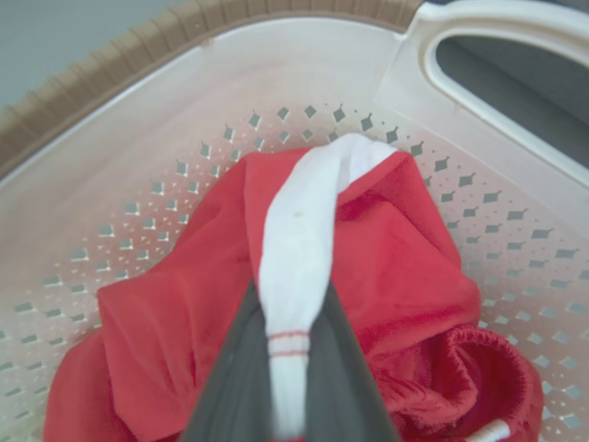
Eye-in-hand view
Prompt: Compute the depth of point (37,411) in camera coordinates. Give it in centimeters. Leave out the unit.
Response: 14.1

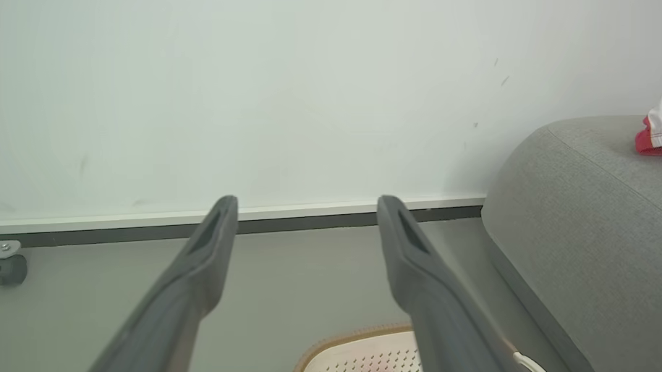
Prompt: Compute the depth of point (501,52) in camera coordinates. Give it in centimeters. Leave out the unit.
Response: 65.5

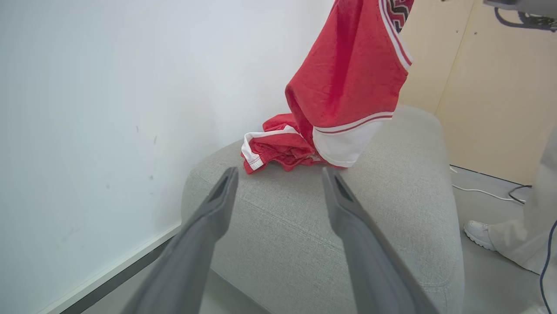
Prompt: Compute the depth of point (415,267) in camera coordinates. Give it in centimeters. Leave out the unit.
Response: 28.5

